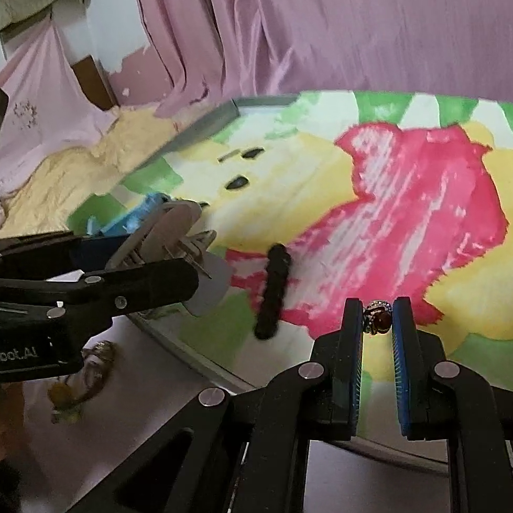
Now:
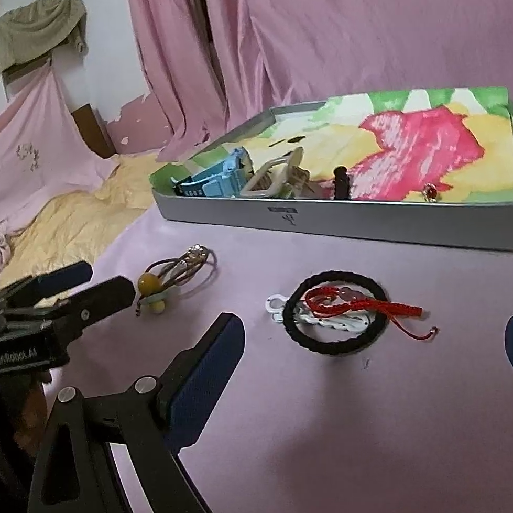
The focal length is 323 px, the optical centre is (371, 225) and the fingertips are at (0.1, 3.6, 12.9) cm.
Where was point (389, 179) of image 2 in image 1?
[348, 277]
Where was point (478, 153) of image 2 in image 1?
[497, 233]
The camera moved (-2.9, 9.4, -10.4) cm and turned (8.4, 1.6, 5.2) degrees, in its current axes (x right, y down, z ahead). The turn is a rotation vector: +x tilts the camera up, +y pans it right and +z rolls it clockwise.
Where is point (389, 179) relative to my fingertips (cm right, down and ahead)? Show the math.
Match in image 1: (348, 277)
Lens distortion: small
With the camera's turn undone = (348, 277) rotated by (-8.4, -1.6, -5.2) degrees = (345, 330)
Disparity in y = 330 − 179 = 151 px
Pixels from centre = 330 − 225 = 105 px
Depth = (focal length × move down − pixels from centre × move ahead) / disparity = (323 × 9.4 − 105 × (-10.4)) / 151 = (3036.2 − (-1092)) / 151 = 4128.2 / 151 = 27.3 cm
Right of the camera = (x − centre x) × depth / focal length = (389 − 371) × 27.3 / 323 = 1.5 cm
Down from the camera = (y − centre y) × depth / focal length = (179 − 225) × 27.3 / 323 = -3.9 cm
Offset = (right, down, depth) − fingertips = (1.5, -3.9, 27.3) − (0.1, 3.6, 12.9) = (1.4, -7.5, 14.4) cm
If I closed now, would that point be between the fingertips? no
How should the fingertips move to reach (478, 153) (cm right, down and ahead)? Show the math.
Match in image 1: (497, 233)
Lens distortion: small
With the camera's turn undone = (497, 233) rotated by (-8.4, -1.6, -5.2) degrees = (490, 269)
Disparity in y = 269 − 153 = 116 px
Pixels from centre = 269 − 225 = 44 px
Depth = (focal length × move down − pixels from centre × move ahead) / disparity = (323 × 9.4 − 44 × (-10.4)) / 116 = (3036.2 − (-457.6)) / 116 = 3493.8 / 116 = 30.1 cm
Right of the camera ≈ 10.6 cm
Down from the camera ≈ -7.1 cm
Offset = (right, down, depth) − fingertips = (10.6, -7.1, 30.1) − (0.1, 3.6, 12.9) = (10.5, -10.7, 17.2) cm
If I closed now, would that point be between the fingertips? no
